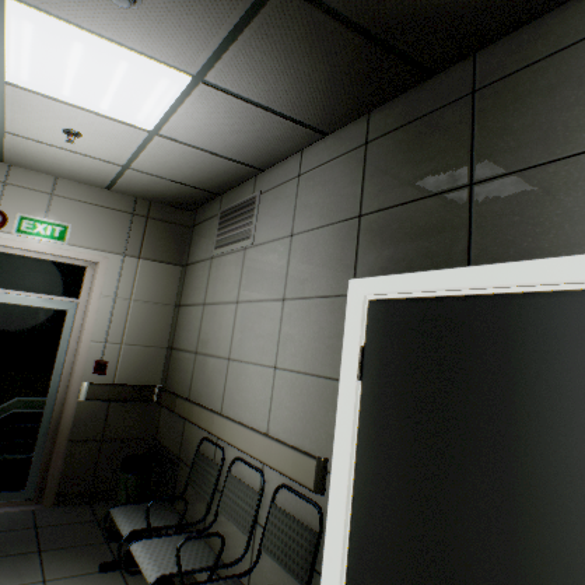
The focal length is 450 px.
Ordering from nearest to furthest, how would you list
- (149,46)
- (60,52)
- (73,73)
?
(149,46), (60,52), (73,73)

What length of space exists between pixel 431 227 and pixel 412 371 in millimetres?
707

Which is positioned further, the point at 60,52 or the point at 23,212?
the point at 23,212

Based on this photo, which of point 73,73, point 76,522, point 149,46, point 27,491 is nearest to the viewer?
point 149,46

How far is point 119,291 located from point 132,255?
1.43 ft

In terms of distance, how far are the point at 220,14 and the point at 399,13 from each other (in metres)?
0.86

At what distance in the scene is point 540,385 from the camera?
5.16 ft

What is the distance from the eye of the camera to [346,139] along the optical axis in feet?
9.69

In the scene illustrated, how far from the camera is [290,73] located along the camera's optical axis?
245 cm

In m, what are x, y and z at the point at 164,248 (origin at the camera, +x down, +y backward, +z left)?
(-0.56, -5.54, 1.53)

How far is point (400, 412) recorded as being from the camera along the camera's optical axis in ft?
7.00

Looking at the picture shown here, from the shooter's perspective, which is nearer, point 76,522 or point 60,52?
point 60,52

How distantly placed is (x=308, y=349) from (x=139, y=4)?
6.92ft

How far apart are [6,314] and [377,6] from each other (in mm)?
4699

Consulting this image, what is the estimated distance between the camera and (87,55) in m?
2.56

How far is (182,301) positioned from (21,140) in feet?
7.40

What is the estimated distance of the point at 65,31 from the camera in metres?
2.37

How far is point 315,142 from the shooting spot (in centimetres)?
330

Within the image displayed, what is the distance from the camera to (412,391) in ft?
6.86

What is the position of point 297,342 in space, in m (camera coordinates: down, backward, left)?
(0.32, -3.08, -0.05)

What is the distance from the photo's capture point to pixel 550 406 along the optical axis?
154cm

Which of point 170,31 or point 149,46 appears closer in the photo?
point 170,31

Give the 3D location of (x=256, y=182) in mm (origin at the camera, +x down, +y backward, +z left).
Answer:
(-1042, -4130, 320)
